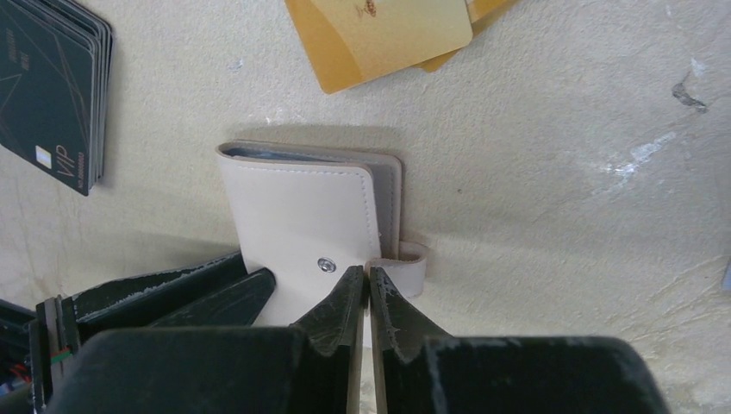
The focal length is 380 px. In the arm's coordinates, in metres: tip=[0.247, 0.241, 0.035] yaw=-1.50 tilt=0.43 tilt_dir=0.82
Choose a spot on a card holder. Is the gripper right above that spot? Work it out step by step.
Card holder: at (313, 196)
Spot straight below the gripper: (383, 245)
Error right in the image ≈ -0.025 m
Error up in the image ≈ 0.028 m
Image right, in the arm's axes = (cos(yaw), sin(yaw)) = (cos(-1.50), sin(-1.50)) = (0.071, -0.997)
Image up, in the arm's axes = (-sin(yaw), cos(yaw)) = (0.997, 0.071)
Move = error right * image right + error up * image up = -0.025 * (0.071, -0.997) + 0.028 * (0.997, 0.071) = (0.026, 0.027) m
Goal = tip + move = (0.247, 0.241) + (0.026, 0.027) = (0.273, 0.268) m
Length of the move = sqrt(0.026^2 + 0.027^2) = 0.037 m
Lined up (within 0.02 m)? 0.037 >= 0.02, so no
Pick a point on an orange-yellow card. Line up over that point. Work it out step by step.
Orange-yellow card: at (366, 38)
Spot straight below the gripper: (383, 245)
Error right in the image ≈ -0.004 m
Error up in the image ≈ 0.085 m
Image right, in the arm's axes = (cos(yaw), sin(yaw)) = (cos(-1.50), sin(-1.50)) = (0.071, -0.997)
Image up, in the arm's axes = (-sin(yaw), cos(yaw)) = (0.997, 0.071)
Move = error right * image right + error up * image up = -0.004 * (0.071, -0.997) + 0.085 * (0.997, 0.071) = (0.084, 0.010) m
Goal = tip + move = (0.247, 0.241) + (0.084, 0.010) = (0.331, 0.251) m
Length of the move = sqrt(0.084^2 + 0.010^2) = 0.085 m
Lined up to begin with (within 0.02 m)? 0.085 >= 0.02, so no
